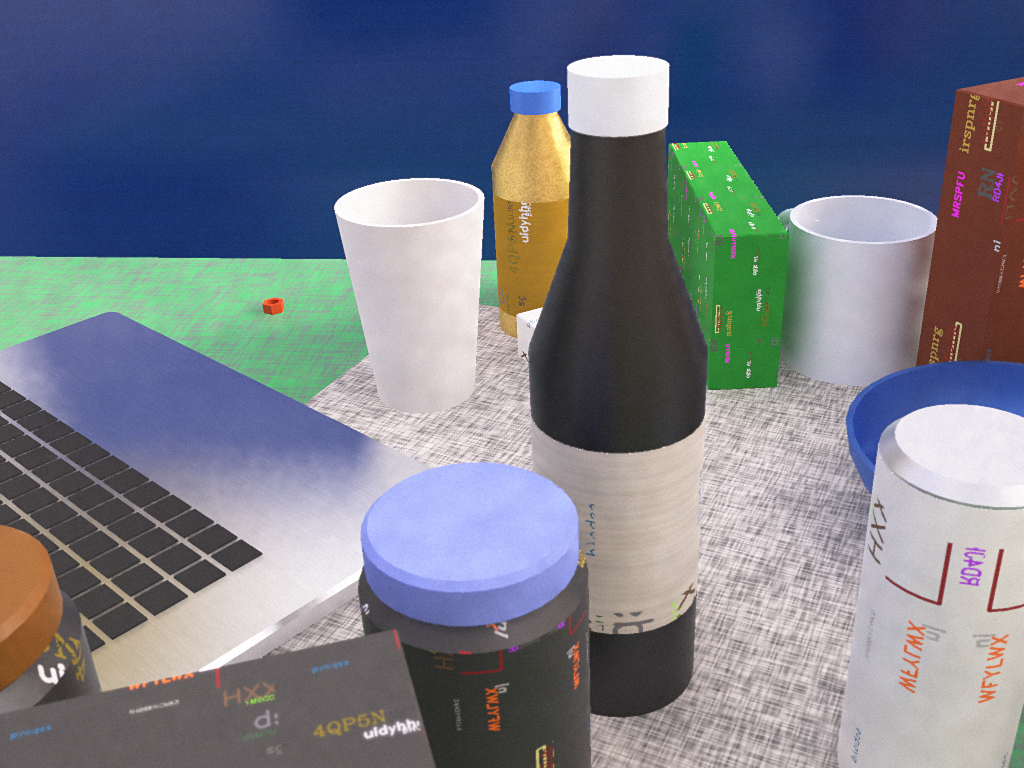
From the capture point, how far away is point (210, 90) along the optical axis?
0.961 metres

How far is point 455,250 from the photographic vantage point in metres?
0.568

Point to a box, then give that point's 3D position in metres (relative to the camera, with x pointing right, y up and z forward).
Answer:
[728,262], at (0.116, 0.065, 0.587)

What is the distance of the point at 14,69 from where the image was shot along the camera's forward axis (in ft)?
3.199

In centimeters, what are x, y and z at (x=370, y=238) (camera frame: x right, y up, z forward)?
(-7.2, 7.4, 55.9)

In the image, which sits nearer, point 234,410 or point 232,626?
point 232,626

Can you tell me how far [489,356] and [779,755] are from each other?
0.341 meters

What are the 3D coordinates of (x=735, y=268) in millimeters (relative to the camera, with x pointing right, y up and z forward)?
(120, 62, 588)

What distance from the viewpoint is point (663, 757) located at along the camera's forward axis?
0.388 meters

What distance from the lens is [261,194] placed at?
1001 mm

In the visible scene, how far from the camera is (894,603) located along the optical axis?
0.322 meters

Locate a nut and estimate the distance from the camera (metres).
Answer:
(273,306), 0.743 metres

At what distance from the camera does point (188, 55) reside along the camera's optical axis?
3.111ft

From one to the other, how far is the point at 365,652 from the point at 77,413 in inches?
18.22

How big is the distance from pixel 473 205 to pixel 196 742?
45.0 centimetres

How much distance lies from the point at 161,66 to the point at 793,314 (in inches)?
24.36

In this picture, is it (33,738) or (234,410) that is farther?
(234,410)

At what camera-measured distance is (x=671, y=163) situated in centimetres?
72.8

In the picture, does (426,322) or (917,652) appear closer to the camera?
(917,652)
